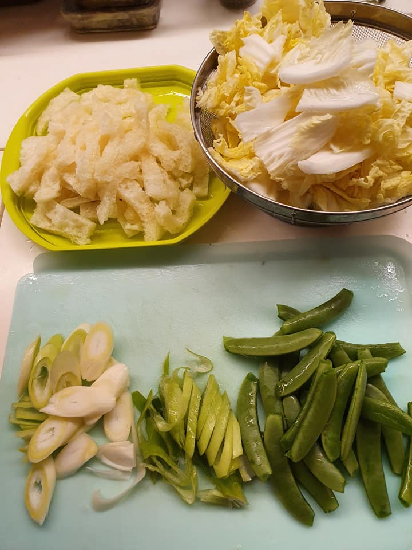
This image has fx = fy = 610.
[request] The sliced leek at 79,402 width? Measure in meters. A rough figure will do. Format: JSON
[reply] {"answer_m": 0.02}
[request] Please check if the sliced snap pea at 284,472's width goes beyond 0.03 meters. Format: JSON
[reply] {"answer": false}
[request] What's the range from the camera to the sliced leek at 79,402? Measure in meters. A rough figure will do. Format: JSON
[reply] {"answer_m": 0.41}
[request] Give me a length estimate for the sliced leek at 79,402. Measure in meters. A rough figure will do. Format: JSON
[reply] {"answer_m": 0.05}
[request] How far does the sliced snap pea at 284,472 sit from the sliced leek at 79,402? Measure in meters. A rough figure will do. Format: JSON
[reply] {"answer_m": 0.14}
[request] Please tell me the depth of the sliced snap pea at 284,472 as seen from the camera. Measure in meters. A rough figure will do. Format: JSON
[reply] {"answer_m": 0.39}
